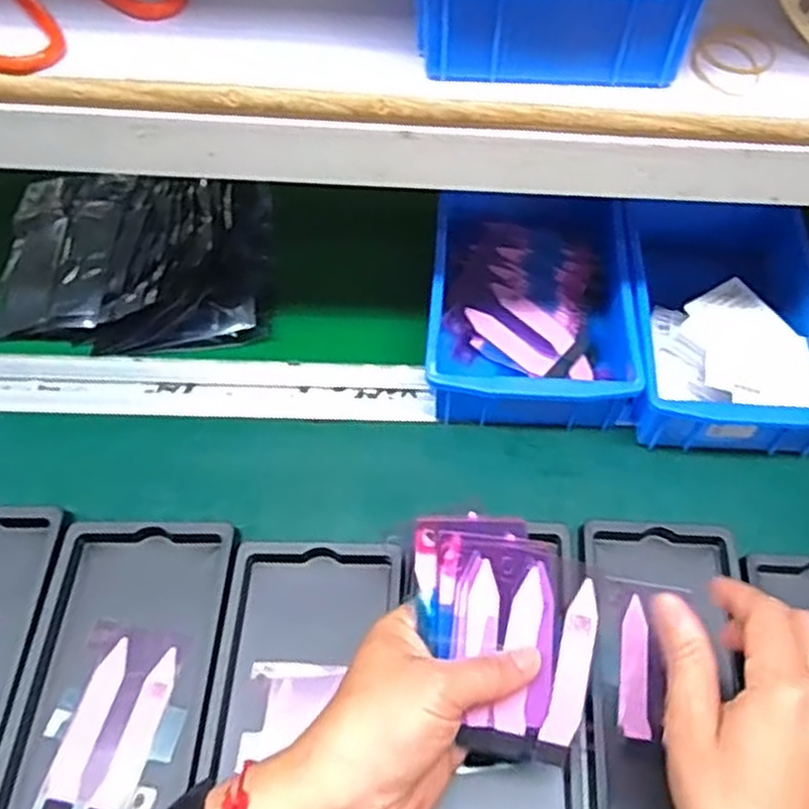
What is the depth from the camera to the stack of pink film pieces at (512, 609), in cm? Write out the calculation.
Edges: (504, 519), (504, 760)
Actual size parallel to the image plane ≈ 11.5 cm
Apparent size = 760 - 519 = 241 px
Focal length ≈ 780 px
Distance from the camera = focal length * actual size / apparent size = 780 * 11.5 / 241 = 37.2 cm
